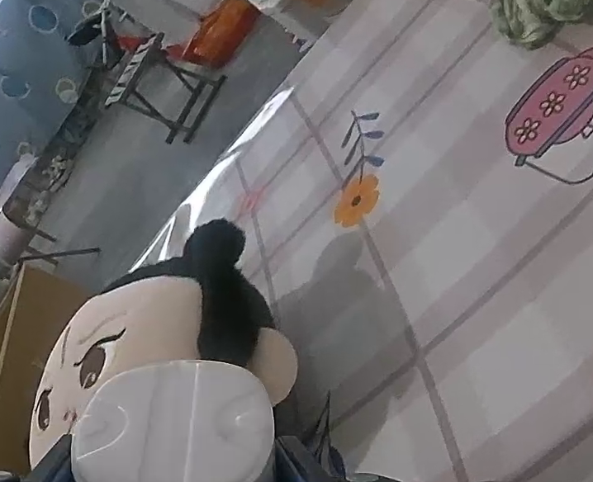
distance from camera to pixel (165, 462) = 10.4 cm
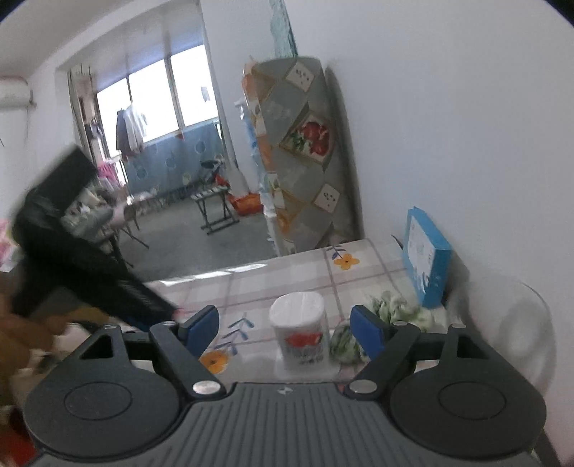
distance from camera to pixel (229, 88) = 207.1 cm
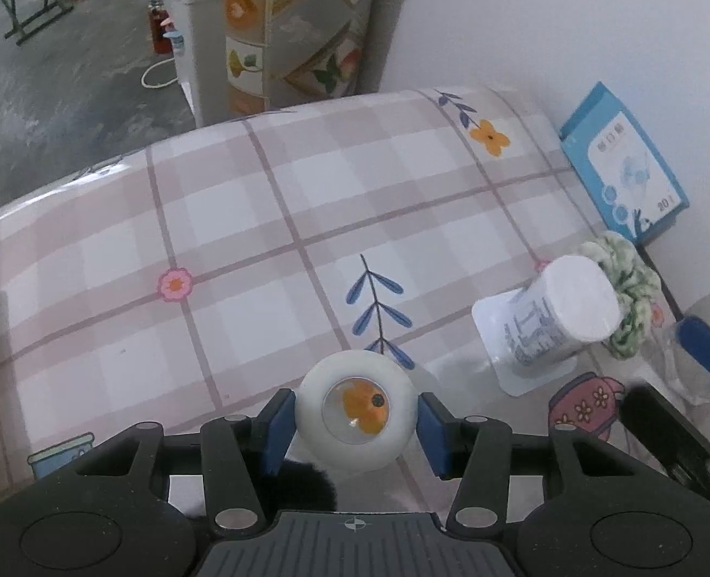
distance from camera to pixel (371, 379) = 13.4 cm
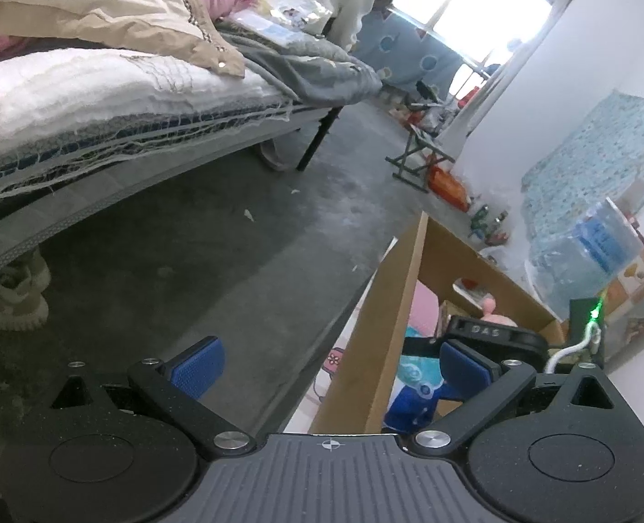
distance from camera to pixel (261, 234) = 103.7 cm
